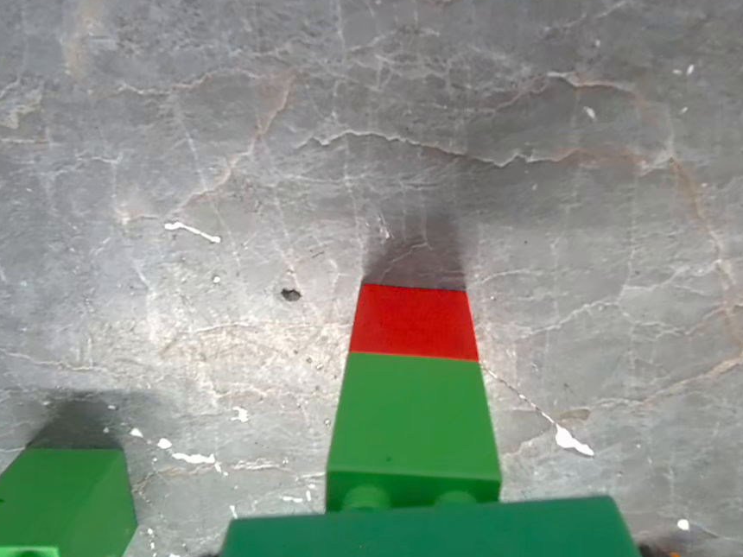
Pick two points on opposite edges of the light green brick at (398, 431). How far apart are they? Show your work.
Real size: about 3.2 cm
Edges: (333, 431), (492, 431)
Size in the image = 492 - 333 = 159 px
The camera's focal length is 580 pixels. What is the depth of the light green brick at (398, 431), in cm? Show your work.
Depth = focal length * real size / size in the image = 580 * 3.2 / 159 = 11.7 cm
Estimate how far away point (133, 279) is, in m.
0.170
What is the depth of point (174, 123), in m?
0.156
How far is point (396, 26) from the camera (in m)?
0.150
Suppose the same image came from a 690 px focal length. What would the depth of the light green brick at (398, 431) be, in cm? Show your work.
Depth = focal length * real size / size in the image = 690 * 3.2 / 159 = 13.9 cm
